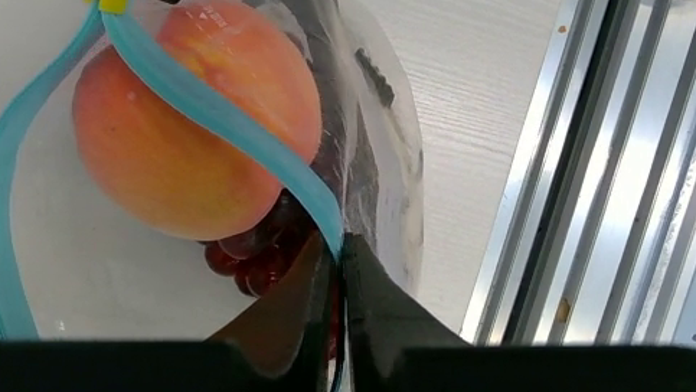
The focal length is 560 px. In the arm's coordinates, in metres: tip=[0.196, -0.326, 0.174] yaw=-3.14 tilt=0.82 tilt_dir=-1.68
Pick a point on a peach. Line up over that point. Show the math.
Peach: at (169, 170)
Going straight down, the gripper lands at: (310, 194)
Offset right in the image ≈ -0.049 m
Offset up in the image ≈ 0.019 m
Image right, in the arm's axes = (cos(yaw), sin(yaw)) = (cos(-3.14), sin(-3.14)) = (-1.000, -0.002)
Image up, in the arm's axes = (-sin(yaw), cos(yaw)) = (0.002, -1.000)
Move = offset right × image right + offset up × image up = -0.049 × (-1.000, -0.002) + 0.019 × (0.002, -1.000) = (0.049, -0.019) m
New position = tip + move = (0.196, -0.326) + (0.049, -0.019) = (0.245, -0.345) m
Length of the move = √(0.049² + (-0.019)²) = 0.053 m
Lined up already (within 0.02 m)? 0.053 ≥ 0.02, so no
